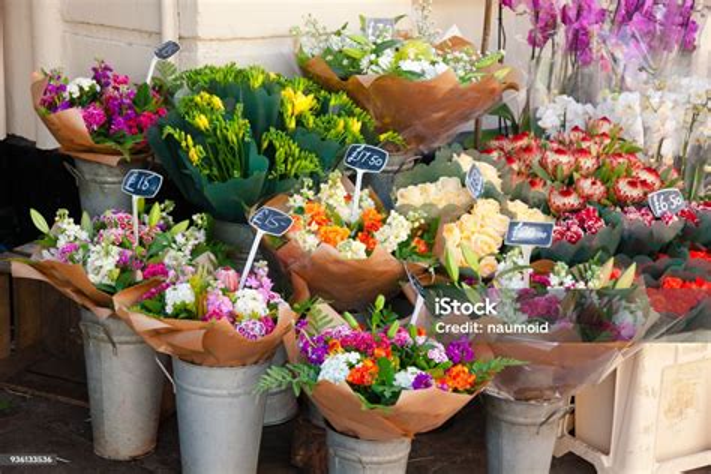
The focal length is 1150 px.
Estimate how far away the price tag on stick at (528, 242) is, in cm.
321.1
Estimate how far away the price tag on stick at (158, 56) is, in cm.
388.9
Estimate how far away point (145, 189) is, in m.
3.45
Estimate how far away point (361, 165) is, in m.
3.47
